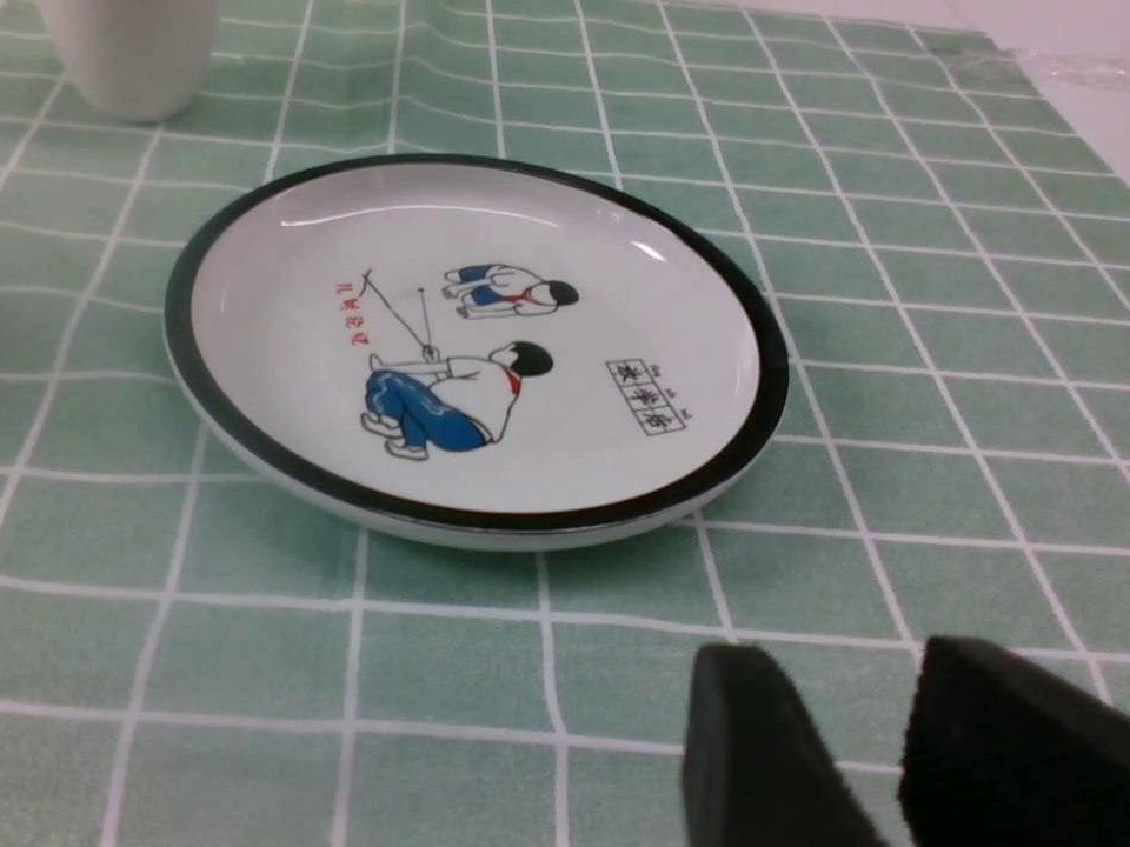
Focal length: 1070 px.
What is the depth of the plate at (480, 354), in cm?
32.5
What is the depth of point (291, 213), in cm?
37.5
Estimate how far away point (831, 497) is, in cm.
32.8
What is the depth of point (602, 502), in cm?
30.2
